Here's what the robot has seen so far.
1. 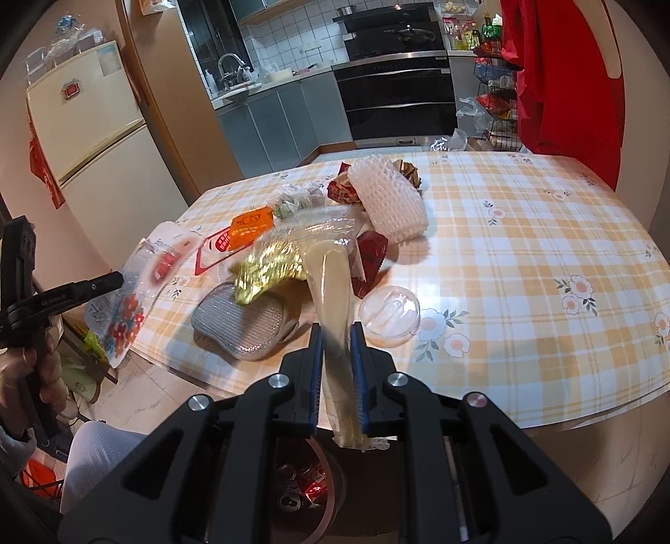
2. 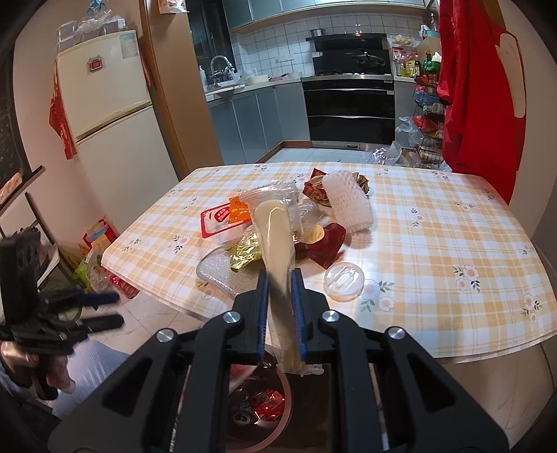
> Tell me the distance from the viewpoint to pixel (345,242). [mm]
397
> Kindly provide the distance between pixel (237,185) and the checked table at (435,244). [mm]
579
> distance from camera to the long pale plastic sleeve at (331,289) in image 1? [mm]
126
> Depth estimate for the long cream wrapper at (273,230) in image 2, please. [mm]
127
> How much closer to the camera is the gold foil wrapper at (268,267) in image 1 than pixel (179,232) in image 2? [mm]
273
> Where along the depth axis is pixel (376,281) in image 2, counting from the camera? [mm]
314
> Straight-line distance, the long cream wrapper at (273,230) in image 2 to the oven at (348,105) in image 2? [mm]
2099
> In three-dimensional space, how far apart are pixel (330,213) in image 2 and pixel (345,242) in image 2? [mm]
99
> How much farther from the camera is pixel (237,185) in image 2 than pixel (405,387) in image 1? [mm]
604
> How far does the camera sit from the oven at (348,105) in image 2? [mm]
1759
